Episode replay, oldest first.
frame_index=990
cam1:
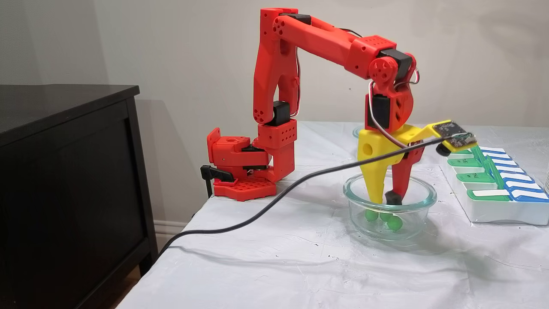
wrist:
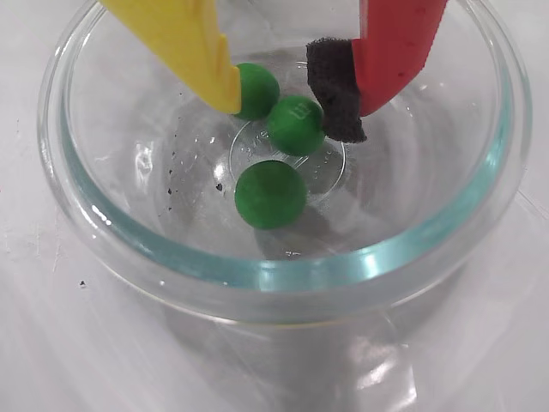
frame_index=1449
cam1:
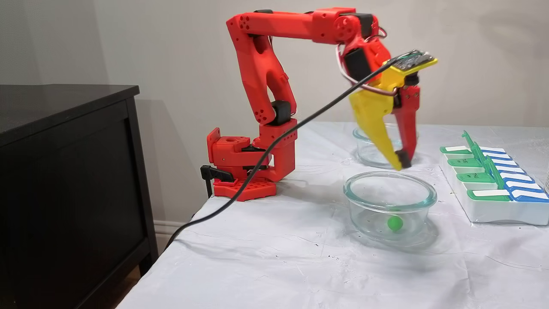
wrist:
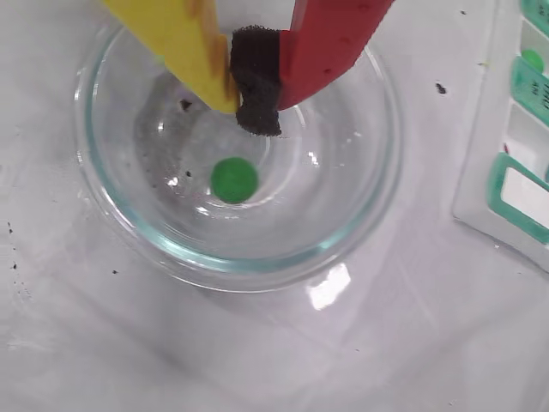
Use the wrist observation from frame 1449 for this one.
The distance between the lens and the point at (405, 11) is 7 inches.
